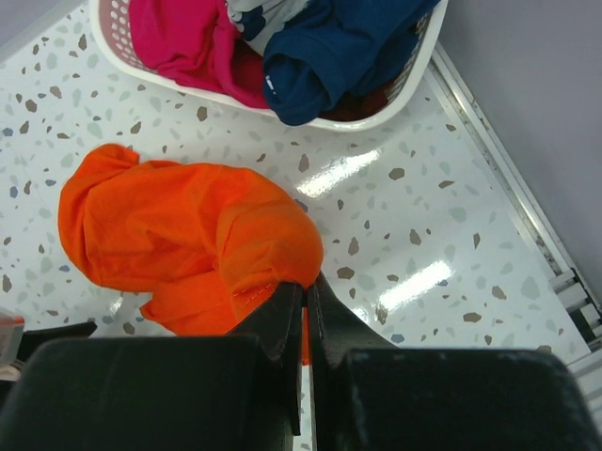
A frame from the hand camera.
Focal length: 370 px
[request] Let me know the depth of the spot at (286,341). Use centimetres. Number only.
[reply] 7.6
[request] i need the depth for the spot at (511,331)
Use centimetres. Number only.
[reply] 44.1
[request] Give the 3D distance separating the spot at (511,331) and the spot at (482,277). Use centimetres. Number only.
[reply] 7.4
